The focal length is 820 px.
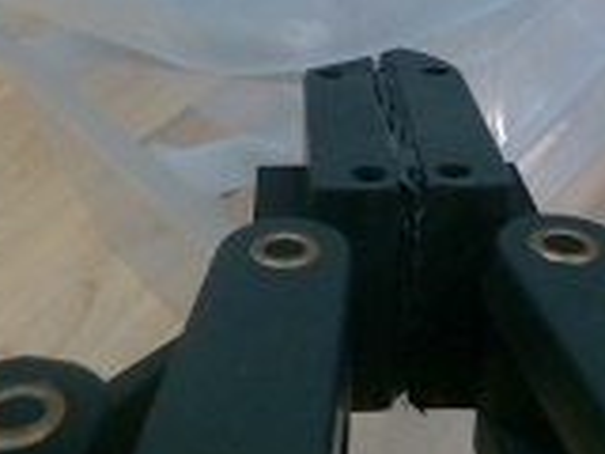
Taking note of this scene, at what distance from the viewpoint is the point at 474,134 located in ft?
0.32

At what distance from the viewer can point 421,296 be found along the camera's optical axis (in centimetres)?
9.1

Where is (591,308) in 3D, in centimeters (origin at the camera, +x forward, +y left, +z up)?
(7.0, -2.5, -0.7)

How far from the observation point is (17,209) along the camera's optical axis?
0.30 m

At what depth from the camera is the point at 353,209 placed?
88 mm

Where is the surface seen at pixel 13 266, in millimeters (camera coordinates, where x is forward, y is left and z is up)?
(286, 99, -13)

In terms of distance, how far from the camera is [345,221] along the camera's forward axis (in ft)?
0.29

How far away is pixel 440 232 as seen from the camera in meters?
0.09

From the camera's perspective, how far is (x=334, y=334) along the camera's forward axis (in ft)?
0.23

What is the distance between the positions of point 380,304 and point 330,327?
2.3cm

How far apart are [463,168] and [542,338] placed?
0.03 meters

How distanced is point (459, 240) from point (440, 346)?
0.042 feet

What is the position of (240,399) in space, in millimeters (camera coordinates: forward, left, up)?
(62, 5, -13)

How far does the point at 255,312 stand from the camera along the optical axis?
0.07 metres

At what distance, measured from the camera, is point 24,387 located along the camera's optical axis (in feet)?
0.21

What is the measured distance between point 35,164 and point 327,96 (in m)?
0.23
